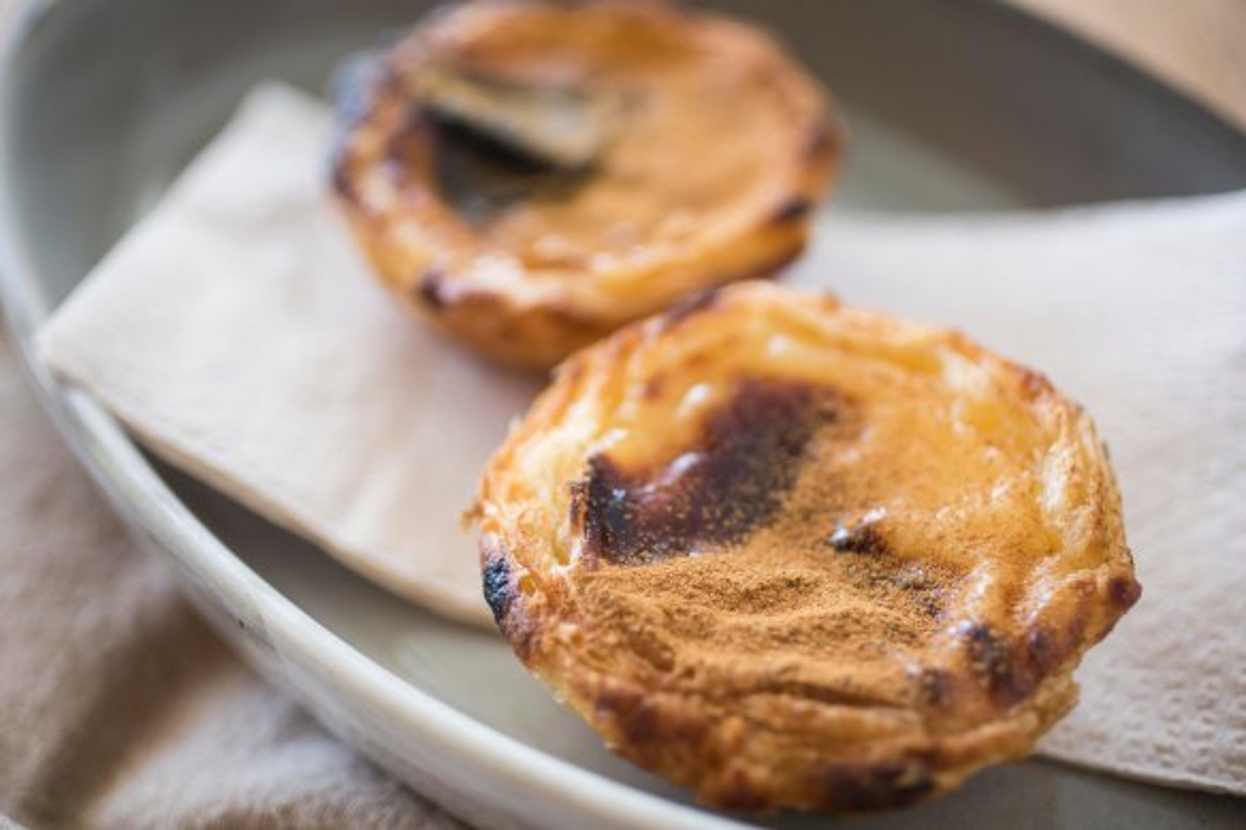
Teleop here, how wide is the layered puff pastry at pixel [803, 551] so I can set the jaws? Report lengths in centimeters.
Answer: Something like 7.4 centimeters.
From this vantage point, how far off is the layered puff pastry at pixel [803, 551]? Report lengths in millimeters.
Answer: 246 millimeters from the camera.
